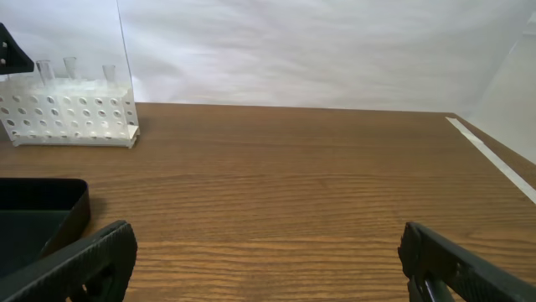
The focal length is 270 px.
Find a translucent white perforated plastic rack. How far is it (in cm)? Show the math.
Location: (71, 112)
Endpoints: (68, 144), (69, 80)
Size in pixels = sqrt((69 - 68)^2 + (144 - 80)^2) = 64 px
Physical size ≈ 10.0 cm
Distance from the camera = focal length * physical size / size in pixels = 270 * 10.0 / 64 = 42.2 cm
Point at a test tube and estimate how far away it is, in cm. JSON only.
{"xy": [69, 61], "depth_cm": 49.6}
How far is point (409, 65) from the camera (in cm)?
61.7
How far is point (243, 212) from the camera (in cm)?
34.4
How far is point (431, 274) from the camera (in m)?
0.079
